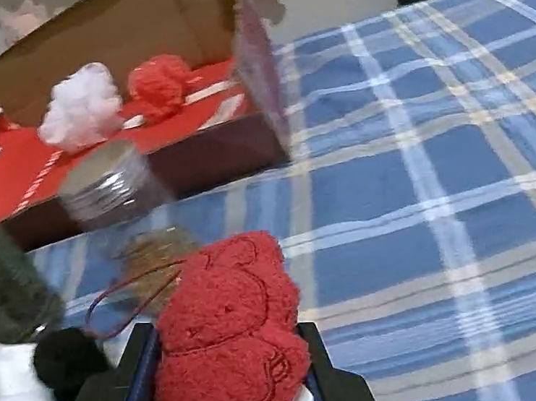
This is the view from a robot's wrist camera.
Prompt: Cropping away the half of the image without the metal lid, which half would be kept, right or left?
Response: left

Prompt: Numbering them 1 and 2 from the left in this photo, which gets number 1, the red plush bear or the metal lid?
Response: the metal lid

Prompt: Going from the top of the image toward the bottom, which do you get to later: the metal lid or the red plush bear?
Response: the red plush bear

Prompt: Which has less clearance from the photo's top edge, the red plush bear or the metal lid?
Response: the metal lid

